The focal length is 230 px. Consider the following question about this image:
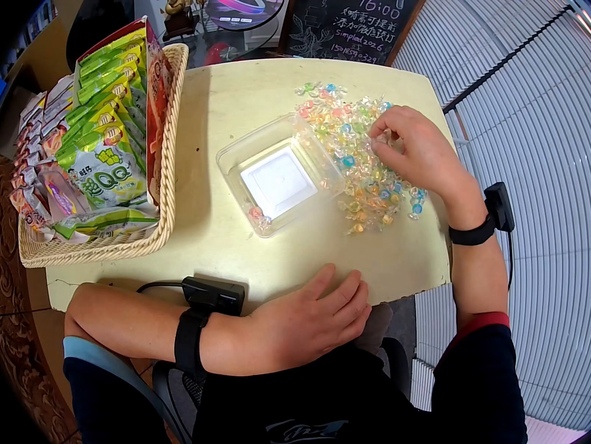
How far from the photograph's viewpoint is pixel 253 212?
255 mm

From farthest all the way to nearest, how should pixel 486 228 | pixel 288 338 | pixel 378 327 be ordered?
1. pixel 378 327
2. pixel 486 228
3. pixel 288 338

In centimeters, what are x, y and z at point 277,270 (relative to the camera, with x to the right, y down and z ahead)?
(-2.2, 5.7, 26.6)

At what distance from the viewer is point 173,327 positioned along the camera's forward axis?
17.6cm

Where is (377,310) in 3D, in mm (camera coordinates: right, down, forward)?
(168, 187, 431)

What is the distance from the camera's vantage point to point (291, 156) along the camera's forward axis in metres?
0.27

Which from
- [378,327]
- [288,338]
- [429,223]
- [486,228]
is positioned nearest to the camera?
[288,338]

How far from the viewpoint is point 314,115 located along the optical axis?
0.29m

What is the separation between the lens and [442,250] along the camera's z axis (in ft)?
0.95

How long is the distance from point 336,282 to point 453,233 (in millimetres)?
168

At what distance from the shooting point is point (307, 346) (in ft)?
0.66

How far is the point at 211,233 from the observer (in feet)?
0.88

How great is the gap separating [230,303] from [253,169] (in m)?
0.16

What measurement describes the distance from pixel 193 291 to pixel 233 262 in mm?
61

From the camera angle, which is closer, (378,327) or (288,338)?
(288,338)

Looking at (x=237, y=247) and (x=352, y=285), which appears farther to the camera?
(x=237, y=247)

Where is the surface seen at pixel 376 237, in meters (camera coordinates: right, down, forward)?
(0.104, 0.020, 0.282)

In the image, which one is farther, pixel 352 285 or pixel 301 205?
pixel 301 205

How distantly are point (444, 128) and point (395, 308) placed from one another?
36.16 inches

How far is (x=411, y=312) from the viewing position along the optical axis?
99.3 cm

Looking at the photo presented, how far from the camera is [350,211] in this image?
280mm

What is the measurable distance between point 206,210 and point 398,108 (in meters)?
0.28

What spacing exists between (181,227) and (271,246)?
11.9 centimetres
